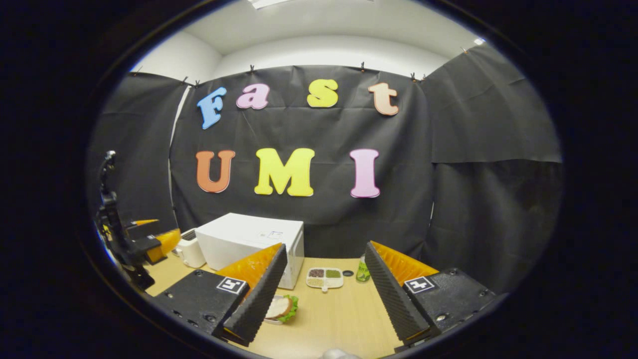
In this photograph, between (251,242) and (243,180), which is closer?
(251,242)

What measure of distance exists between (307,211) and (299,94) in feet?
2.72

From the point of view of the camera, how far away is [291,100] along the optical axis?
88.6 cm

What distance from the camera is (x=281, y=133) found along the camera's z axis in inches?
35.90

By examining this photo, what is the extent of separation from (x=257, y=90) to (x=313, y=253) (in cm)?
126.4

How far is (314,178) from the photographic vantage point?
0.91 meters

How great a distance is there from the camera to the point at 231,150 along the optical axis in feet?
2.89

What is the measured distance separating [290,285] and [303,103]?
1.09 m

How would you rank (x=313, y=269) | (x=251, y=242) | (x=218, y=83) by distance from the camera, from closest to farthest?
1. (x=251, y=242)
2. (x=313, y=269)
3. (x=218, y=83)

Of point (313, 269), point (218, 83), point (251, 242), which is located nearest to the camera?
point (251, 242)

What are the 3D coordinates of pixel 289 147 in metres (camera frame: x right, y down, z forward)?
(-0.181, -0.244, 0.917)

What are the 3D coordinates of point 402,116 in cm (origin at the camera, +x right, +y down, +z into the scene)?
(50.1, -46.1, 80.6)

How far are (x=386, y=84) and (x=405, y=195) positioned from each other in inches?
33.25

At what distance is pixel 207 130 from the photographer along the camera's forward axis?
0.87 m

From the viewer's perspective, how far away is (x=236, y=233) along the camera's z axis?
0.55m

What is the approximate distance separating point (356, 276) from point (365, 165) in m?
0.65

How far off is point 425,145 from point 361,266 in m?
0.84

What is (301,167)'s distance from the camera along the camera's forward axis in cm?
91.6

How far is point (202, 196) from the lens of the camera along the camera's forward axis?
90.2cm

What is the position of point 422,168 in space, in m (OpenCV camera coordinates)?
(0.612, -0.104, 0.818)

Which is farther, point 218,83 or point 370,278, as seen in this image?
point 218,83

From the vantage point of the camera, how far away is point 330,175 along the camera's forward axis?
0.90m
